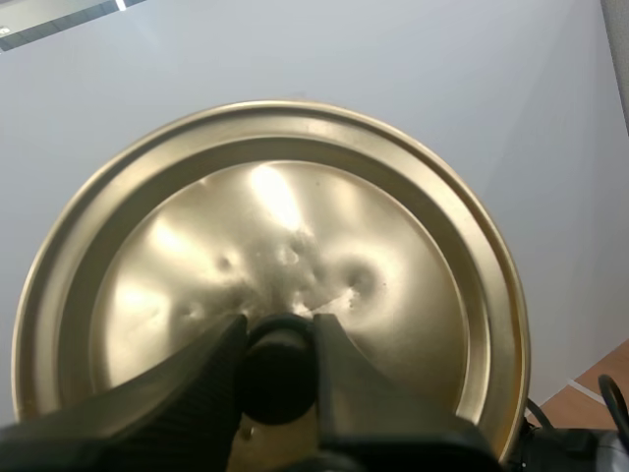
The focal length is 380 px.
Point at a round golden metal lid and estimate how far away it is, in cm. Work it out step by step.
Location: (258, 208)
Edges: (40, 250), (520, 289)
Size in the image = √((520 − 40)² + (289 − 250)²) = 482 px
Actual size ≈ 16.8 cm
Distance = focal length × actual size ÷ size in the image = 380 × 16.8 ÷ 482 = 13.2 cm
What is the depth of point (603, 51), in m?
0.59
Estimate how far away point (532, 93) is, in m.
0.56
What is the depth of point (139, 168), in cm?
13.8
